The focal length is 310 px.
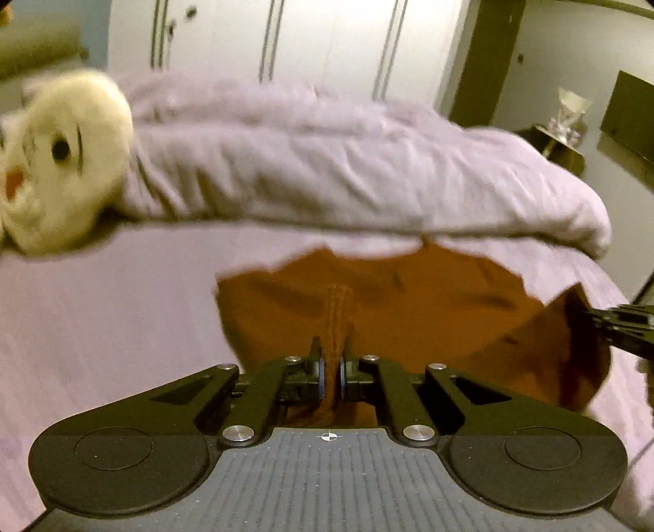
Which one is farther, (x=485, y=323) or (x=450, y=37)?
(x=450, y=37)

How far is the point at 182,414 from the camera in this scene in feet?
0.210

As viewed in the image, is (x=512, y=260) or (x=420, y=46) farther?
(x=420, y=46)

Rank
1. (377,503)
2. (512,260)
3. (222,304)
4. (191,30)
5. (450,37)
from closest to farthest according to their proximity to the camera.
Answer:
1. (377,503)
2. (222,304)
3. (512,260)
4. (191,30)
5. (450,37)

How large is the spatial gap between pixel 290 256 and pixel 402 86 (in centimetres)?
199.7

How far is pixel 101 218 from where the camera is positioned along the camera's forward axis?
415mm

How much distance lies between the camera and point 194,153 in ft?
1.381

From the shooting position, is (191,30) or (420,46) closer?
(191,30)

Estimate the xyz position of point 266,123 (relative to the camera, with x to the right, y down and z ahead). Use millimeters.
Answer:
(-125, -300, 563)

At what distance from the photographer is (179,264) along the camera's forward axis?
384 millimetres

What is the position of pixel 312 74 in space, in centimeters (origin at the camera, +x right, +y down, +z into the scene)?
(-10.6, -132.5, 175.2)

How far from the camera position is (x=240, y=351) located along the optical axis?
30.6cm

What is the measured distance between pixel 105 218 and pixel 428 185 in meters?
0.580

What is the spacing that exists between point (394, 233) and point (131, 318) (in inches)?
16.88

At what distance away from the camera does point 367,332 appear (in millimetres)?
345

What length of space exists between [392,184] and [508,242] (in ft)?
0.984

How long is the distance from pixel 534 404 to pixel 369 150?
52.1 centimetres

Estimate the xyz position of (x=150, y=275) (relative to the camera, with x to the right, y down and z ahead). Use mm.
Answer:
(-235, 6, 356)

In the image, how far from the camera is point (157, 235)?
41.7cm

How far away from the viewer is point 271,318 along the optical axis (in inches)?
12.67

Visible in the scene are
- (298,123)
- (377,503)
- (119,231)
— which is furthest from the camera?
(298,123)

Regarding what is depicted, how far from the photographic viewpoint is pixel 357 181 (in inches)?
19.07

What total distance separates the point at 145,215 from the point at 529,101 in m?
3.088
